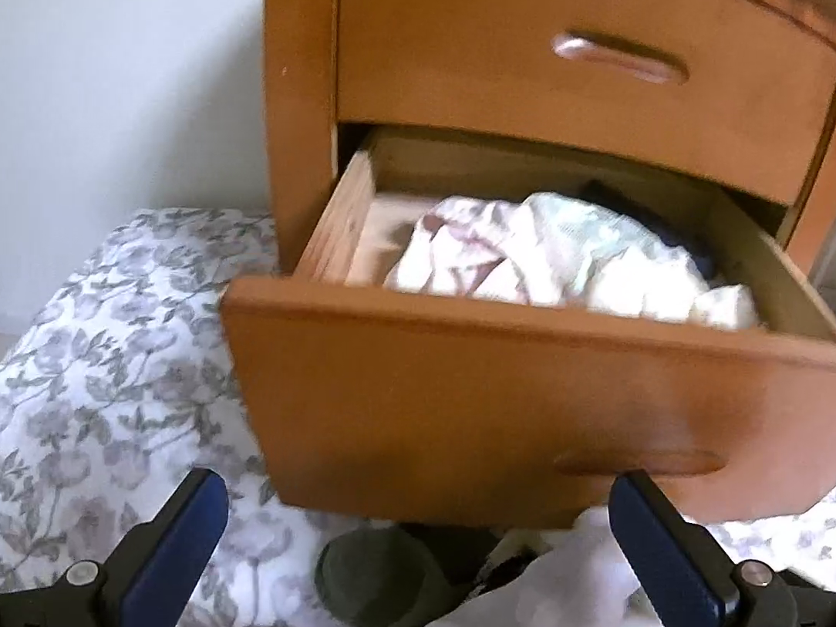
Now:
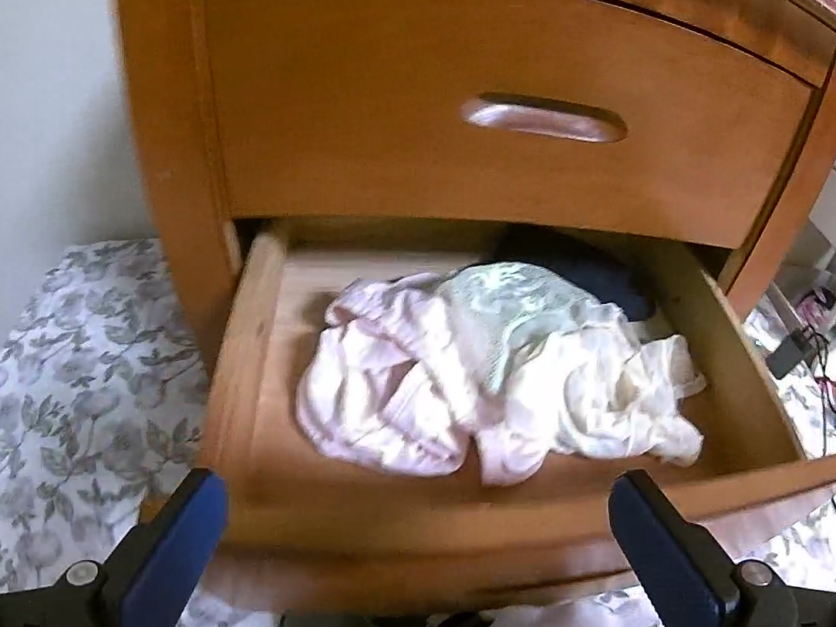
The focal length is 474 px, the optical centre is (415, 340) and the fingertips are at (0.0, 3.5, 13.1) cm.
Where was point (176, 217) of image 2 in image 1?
[289, 113]
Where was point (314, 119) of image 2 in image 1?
[425, 35]
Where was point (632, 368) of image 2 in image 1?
[701, 306]
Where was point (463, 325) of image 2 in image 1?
[549, 234]
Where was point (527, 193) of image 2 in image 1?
[604, 123]
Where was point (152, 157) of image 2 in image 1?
[276, 56]
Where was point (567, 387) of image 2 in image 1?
[644, 304]
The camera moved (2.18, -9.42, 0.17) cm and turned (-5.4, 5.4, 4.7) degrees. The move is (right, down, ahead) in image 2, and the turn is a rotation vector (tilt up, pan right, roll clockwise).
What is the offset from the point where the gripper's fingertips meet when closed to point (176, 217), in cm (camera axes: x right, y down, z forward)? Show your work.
Match in image 1: (289, 113)
Lens distortion: too large to triangulate
Depth by eye ≈ 26.1 cm
Right of the camera ≈ -14.8 cm
Down from the camera ≈ -7.6 cm
Offset = (right, down, depth) - fingertips = (-14.8, -7.6, 26.1) - (0.0, 3.5, 13.1) = (-14.8, -11.1, 13.0) cm
Would the fingertips close on that exact spot? no
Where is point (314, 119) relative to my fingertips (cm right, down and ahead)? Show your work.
Match in image 1: (425, 35)
Lens distortion: too large to triangulate
Depth by eye ≈ 23.2 cm
Right of the camera ≈ -5.4 cm
Down from the camera ≈ -11.9 cm
Offset = (right, down, depth) - fingertips = (-5.4, -11.9, 23.2) - (0.0, 3.5, 13.1) = (-5.4, -15.4, 10.1) cm
Would the fingertips close on that exact spot? no
